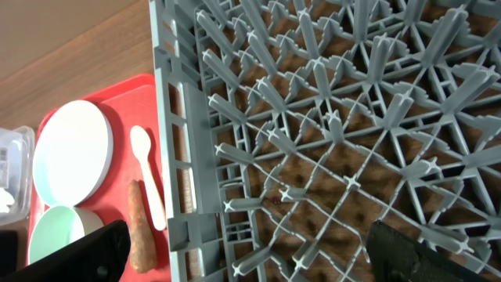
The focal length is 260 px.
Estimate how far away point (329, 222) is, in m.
0.245
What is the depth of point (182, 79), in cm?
31.0
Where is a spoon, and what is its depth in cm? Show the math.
Pixel: (139, 138)
Endpoints: (137, 126), (158, 229)
Apparent size = √((158 − 137)² + (229 − 126)²) = 105 px
Actual size ≈ 15.8 cm
Depth = focal length × actual size ÷ apparent size = 260 × 15.8 ÷ 105 = 39.1 cm
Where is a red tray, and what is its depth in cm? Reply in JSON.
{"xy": [126, 101], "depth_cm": 42.0}
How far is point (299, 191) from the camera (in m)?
0.237
